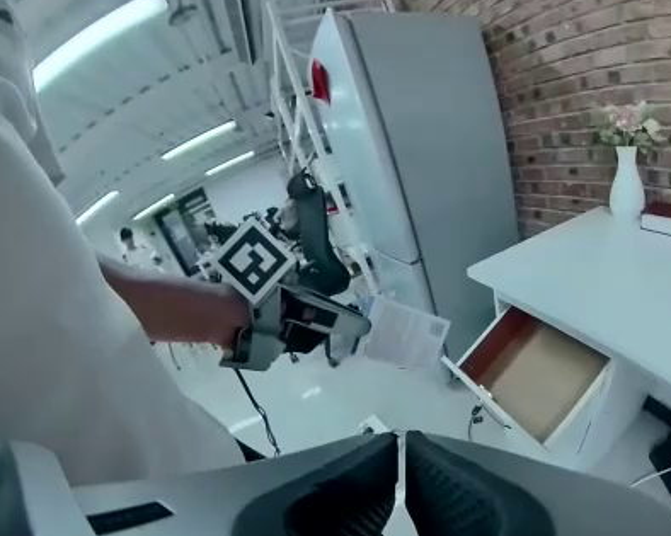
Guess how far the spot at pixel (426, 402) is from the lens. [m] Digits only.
1.136

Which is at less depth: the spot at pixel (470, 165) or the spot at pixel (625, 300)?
spot at pixel (625, 300)

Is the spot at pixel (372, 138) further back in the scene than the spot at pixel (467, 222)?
no

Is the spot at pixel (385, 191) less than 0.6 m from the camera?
no

